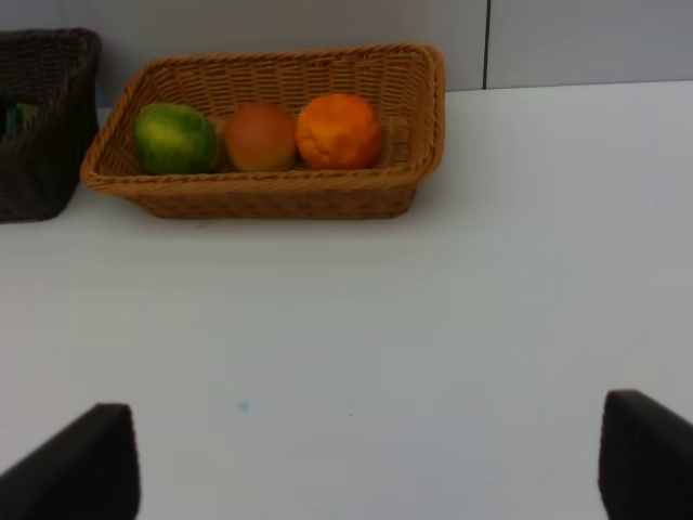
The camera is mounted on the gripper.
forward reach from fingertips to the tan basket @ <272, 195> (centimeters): 40
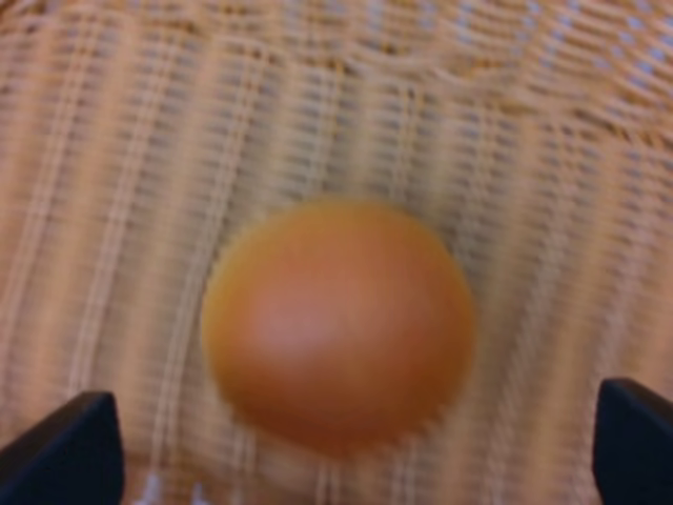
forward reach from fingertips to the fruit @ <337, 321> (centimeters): 3
